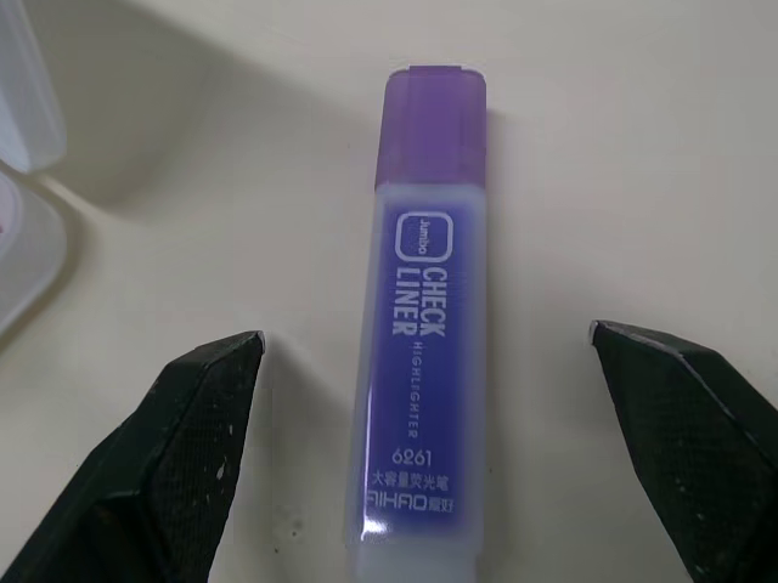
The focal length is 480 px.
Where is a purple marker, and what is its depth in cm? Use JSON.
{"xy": [415, 504], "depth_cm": 8.2}
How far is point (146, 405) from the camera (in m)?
0.067
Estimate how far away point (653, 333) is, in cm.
8.7
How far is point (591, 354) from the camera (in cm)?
10.4
